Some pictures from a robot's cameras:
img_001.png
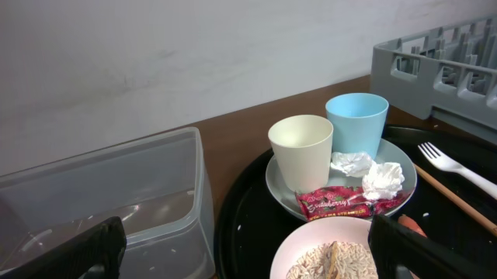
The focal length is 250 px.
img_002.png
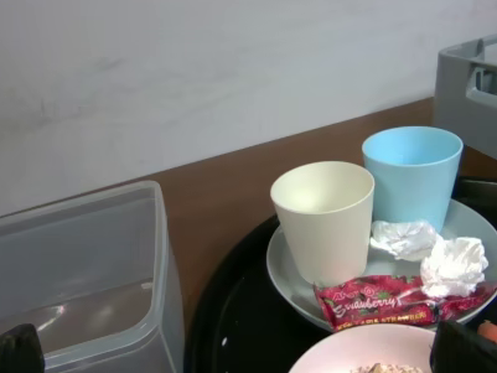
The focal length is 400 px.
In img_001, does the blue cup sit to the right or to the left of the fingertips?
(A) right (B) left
A
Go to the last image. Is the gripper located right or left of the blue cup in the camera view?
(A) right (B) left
B
